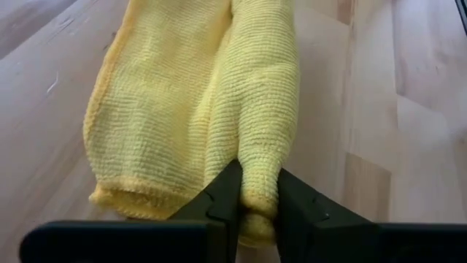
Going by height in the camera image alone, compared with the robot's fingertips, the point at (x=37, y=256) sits lower.
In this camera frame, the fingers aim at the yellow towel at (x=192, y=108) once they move up.
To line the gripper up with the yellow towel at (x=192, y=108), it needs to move 0.03 m to the left.
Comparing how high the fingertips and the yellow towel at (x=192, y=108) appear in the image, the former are lower.
